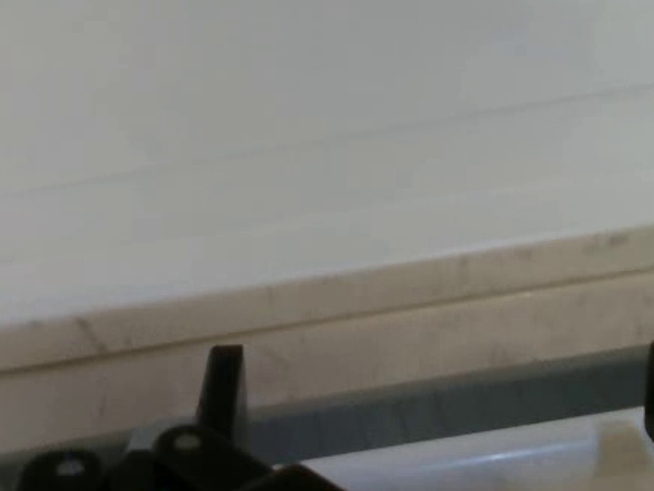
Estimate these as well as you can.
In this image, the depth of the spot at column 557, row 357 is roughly 269mm.
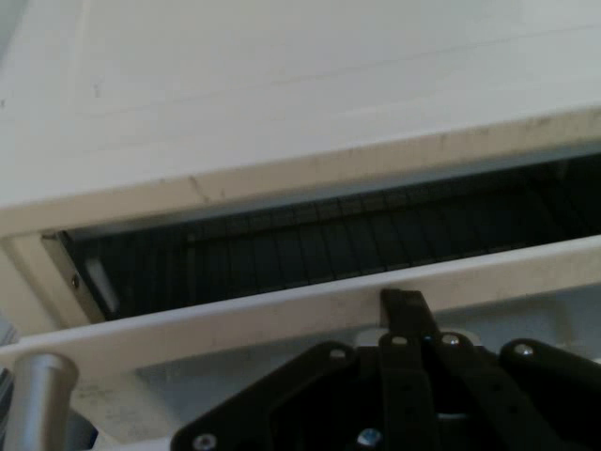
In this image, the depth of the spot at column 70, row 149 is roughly 237mm.
